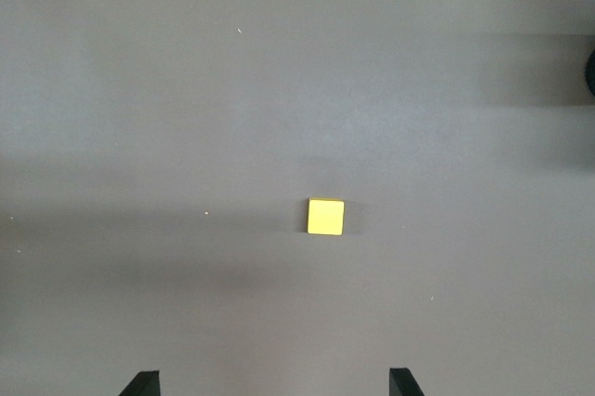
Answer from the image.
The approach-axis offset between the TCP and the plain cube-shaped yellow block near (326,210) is 41 cm.
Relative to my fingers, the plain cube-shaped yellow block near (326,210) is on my right.
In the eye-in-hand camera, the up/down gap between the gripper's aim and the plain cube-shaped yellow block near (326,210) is 5 cm up.
